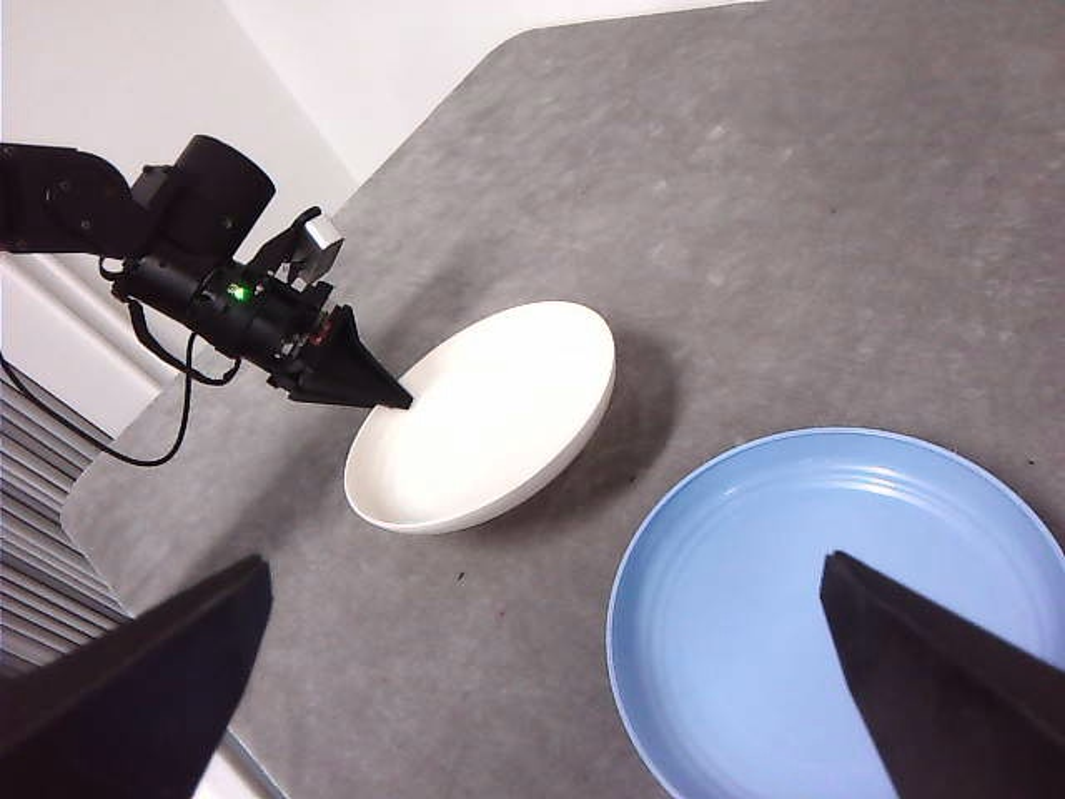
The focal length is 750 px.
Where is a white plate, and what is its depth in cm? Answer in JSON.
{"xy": [511, 395], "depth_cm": 51.4}
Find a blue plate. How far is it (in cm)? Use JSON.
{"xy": [738, 708], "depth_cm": 34.1}
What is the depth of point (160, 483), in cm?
67.2
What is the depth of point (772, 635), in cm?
35.4
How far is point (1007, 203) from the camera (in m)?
0.460
